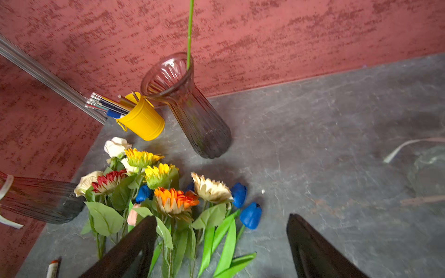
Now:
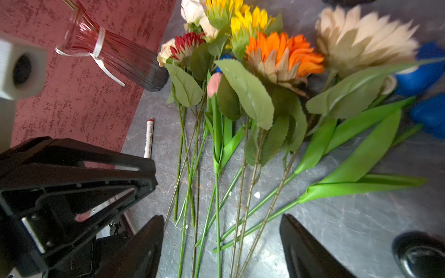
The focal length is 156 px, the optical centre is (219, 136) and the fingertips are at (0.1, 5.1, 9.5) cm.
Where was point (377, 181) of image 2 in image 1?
[238, 263]
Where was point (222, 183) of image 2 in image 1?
out of view
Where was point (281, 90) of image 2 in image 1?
[177, 219]
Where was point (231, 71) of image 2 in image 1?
[143, 213]
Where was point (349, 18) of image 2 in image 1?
[201, 179]
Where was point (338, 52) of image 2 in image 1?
[201, 194]
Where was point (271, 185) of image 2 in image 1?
out of view
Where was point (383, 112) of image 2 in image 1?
[230, 220]
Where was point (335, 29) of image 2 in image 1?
[198, 183]
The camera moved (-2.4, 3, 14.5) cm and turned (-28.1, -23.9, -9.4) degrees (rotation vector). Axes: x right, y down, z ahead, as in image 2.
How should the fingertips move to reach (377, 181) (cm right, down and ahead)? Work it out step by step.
In image 1: (238, 263)
Lens distortion: small
Corrected for the turn = (238, 263) rotated by (28.1, 23.9, 9.4) degrees = (285, 179)
Shift in x = 285 - 377 = -92 px
Pixels from centre = 285 - 219 = 66 px
Depth = (focal length * move right - pixels from centre * move ahead) / shift = (156 * (-2.4) - 66 * 14.5) / (-92) = (-374.4 - 957) / (-92) = -1331.4 / (-92) = 14.5 cm
Right of the camera ~ 14.8 cm
Down from the camera ~ 4.0 cm
From the fingertips = (right, down, depth) - fingertips = (14.8, 4.0, 14.5) - (0.1, 5.1, 9.5) = (14.7, -1.1, 5.0) cm
If I closed now, would that point be between the fingertips? no
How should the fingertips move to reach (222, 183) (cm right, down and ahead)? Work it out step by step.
In image 1: out of view, so can't triangulate
Depth ~ 27.0 cm
Right of the camera ~ 0.5 cm
Down from the camera ~ 7.6 cm
From the fingertips = (right, down, depth) - fingertips = (0.5, 7.6, 27.0) - (0.1, 5.1, 9.5) = (0.4, 2.5, 17.5) cm
If I closed now, would that point be between the fingertips? no
